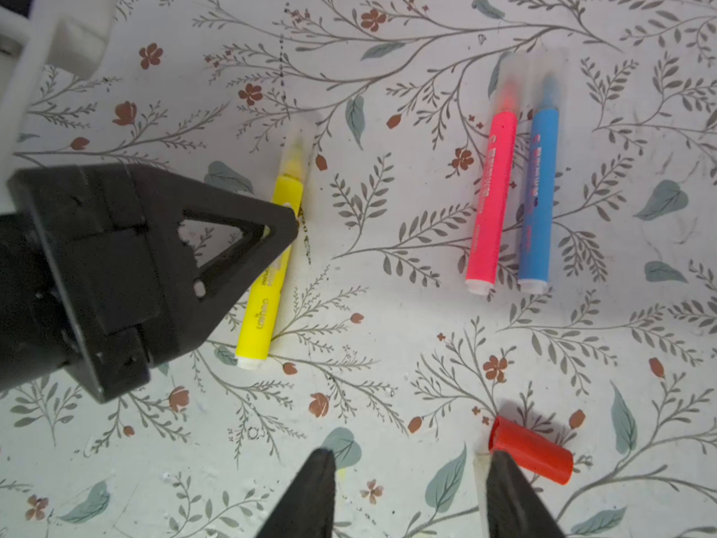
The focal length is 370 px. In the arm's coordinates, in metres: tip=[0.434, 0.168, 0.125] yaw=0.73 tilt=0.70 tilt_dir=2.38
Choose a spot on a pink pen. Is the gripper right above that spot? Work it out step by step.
Pink pen: at (482, 268)
Going straight down, the gripper lands at: (420, 410)
Offset right in the picture ≈ 0.034 m
Offset up in the picture ≈ 0.068 m
Picture right, in the arm's axes = (cos(yaw), sin(yaw)) = (cos(0.73), sin(0.73)) = (0.745, 0.667)
Picture up, in the arm's axes = (-sin(yaw), cos(yaw)) = (-0.667, 0.745)
Move = offset right · picture right + offset up · picture up = 0.034 · (0.745, 0.667) + 0.068 · (-0.667, 0.745) = (-0.020, 0.073) m
Target = tip + move = (0.434, 0.168) + (-0.020, 0.073) = (0.414, 0.241) m
Length of the move = √((-0.020)² + 0.073²) = 0.076 m
Lined up (within 0.02 m)? 0.076 ≥ 0.02, so no
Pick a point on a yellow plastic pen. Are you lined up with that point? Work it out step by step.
Yellow plastic pen: at (265, 293)
Going straight down, the gripper lands at: (420, 410)
Offset right in the picture ≈ -0.082 m
Offset up in the picture ≈ 0.057 m
Picture right, in the arm's axes = (cos(yaw), sin(yaw)) = (cos(0.73), sin(0.73)) = (0.745, 0.667)
Picture up, in the arm's axes = (-sin(yaw), cos(yaw)) = (-0.667, 0.745)
Move = offset right · picture right + offset up · picture up = -0.082 · (0.745, 0.667) + 0.057 · (-0.667, 0.745) = (-0.099, -0.012) m
Target = tip + move = (0.434, 0.168) + (-0.099, -0.012) = (0.335, 0.156) m
Length of the move = √((-0.099)² + (-0.012)²) = 0.100 m
Lined up (within 0.02 m)? 0.100 ≥ 0.02, so no
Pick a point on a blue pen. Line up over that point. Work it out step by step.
Blue pen: at (533, 275)
Going straight down, the gripper lands at: (420, 410)
Offset right in the picture ≈ 0.060 m
Offset up in the picture ≈ 0.064 m
Picture right, in the arm's axes = (cos(yaw), sin(yaw)) = (cos(0.73), sin(0.73)) = (0.745, 0.667)
Picture up, in the arm's axes = (-sin(yaw), cos(yaw)) = (-0.667, 0.745)
Move = offset right · picture right + offset up · picture up = 0.060 · (0.745, 0.667) + 0.064 · (-0.667, 0.745) = (0.002, 0.088) m
Target = tip + move = (0.434, 0.168) + (0.002, 0.088) = (0.436, 0.256) m
Length of the move = √(0.002² + 0.088²) = 0.088 m
Lined up to begin with (within 0.02 m)? 0.088 ≥ 0.02, so no
